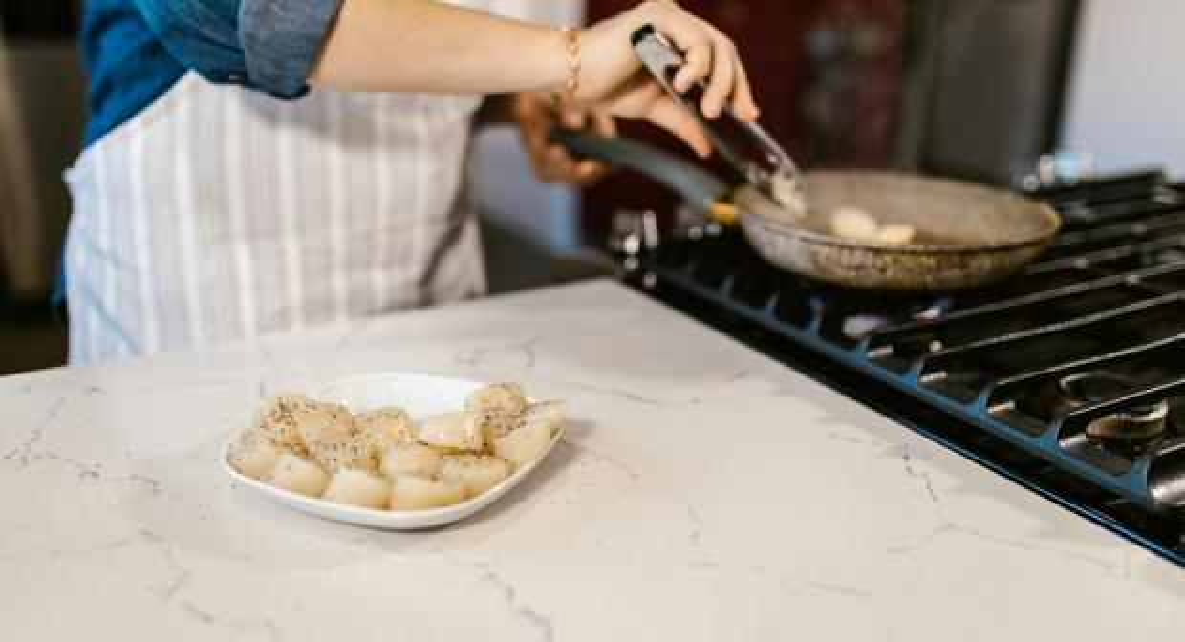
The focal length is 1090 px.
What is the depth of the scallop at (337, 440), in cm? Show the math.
Edges: (312, 400), (360, 469)
True size ≈ 5.6 cm
Size in pixels = √((360 − 312)² + (469 − 400)²) = 84 px
Depth = focal length × true size ÷ size in pixels = 1090 × 5.6 ÷ 84 = 72.7 cm
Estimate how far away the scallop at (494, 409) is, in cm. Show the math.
Edges: (483, 429), (529, 402)
True size ≈ 3.7 cm
Size in pixels = √((529 − 483)² + (429 − 402)²) = 53 px
Depth = focal length × true size ÷ size in pixels = 1090 × 3.7 ÷ 53 = 76.1 cm
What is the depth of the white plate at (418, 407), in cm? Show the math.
Edges: (219, 452), (550, 450)
True size ≈ 24.6 cm
Size in pixels = √((550 − 219)² + (452 − 450)²) = 331 px
Depth = focal length × true size ÷ size in pixels = 1090 × 24.6 ÷ 331 = 81.0 cm
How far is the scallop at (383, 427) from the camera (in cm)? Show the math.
Edges: (363, 435), (411, 418)
True size ≈ 3.4 cm
Size in pixels = √((411 − 363)² + (435 − 418)²) = 51 px
Depth = focal length × true size ÷ size in pixels = 1090 × 3.4 ÷ 51 = 72.7 cm
